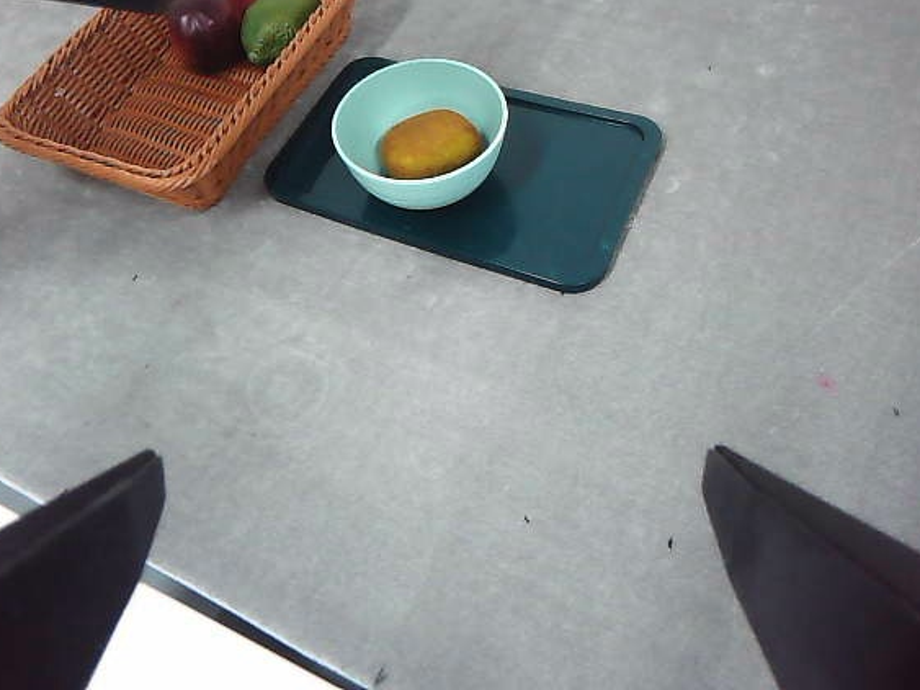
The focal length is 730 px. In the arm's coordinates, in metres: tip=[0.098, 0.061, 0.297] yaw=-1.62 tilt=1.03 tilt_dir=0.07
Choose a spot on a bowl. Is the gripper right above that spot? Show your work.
Bowl: pixel (373, 100)
Going straight down, the gripper lands: below the picture
Gap right in the picture ≈ -0.085 m
Gap up in the picture ≈ 0.382 m
Picture right, in the arm's axes = (cos(yaw), sin(yaw)) = (cos(-1.62), sin(-1.62)) = (-0.049, -0.999)
Picture up, in the arm's axes = (-sin(yaw), cos(yaw)) = (0.999, -0.049)
Move = gap right × picture right + gap up × picture up = -0.085 × (-0.049, -0.999) + 0.382 × (0.999, -0.049) = (0.386, 0.066) m
Target = tip + move = (0.098, 0.061) + (0.386, 0.066) = (0.484, 0.127) m
Distance to move = √(0.386² + 0.066²) = 0.392 m
Lined up (within 0.02 m)? 0.392 ≥ 0.02, so no
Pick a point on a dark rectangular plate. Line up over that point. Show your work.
Dark rectangular plate: pixel (567, 206)
Going straight down, the gripper lands: below the picture
Gap right in the picture ≈ 0.046 m
Gap up in the picture ≈ 0.308 m
Picture right, in the arm's axes = (cos(yaw), sin(yaw)) = (cos(-1.62), sin(-1.62)) = (-0.049, -0.999)
Picture up, in the arm's axes = (-sin(yaw), cos(yaw)) = (0.999, -0.049)
Move = gap right × picture right + gap up × picture up = 0.046 × (-0.049, -0.999) + 0.308 × (0.999, -0.049) = (0.305, -0.061) m
Target = tip + move = (0.098, 0.061) + (0.305, -0.061) = (0.403, 0.000) m
Distance to move = √(0.305² + (-0.061)²) = 0.311 m
Lined up already (within 0.02 m)? 0.311 ≥ 0.02, so no
